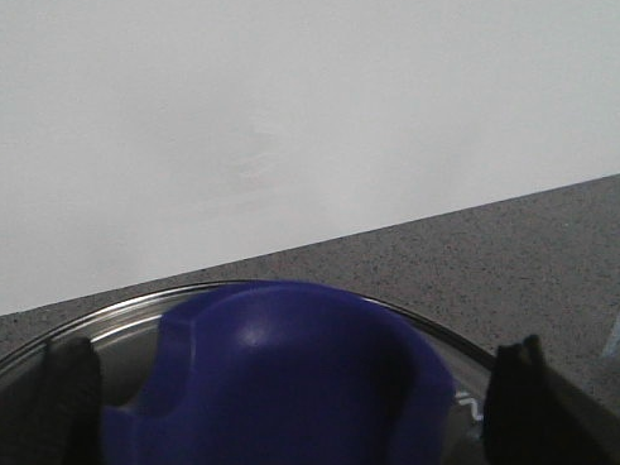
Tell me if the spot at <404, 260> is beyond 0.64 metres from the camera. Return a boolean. False
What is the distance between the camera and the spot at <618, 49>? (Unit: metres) It's roughly 0.489 metres from the lens.
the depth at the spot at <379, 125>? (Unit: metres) Somewhere near 0.425 metres.
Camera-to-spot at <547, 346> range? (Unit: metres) 0.396 metres or so.
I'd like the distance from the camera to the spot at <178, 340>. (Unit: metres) Estimated at 0.115 metres.
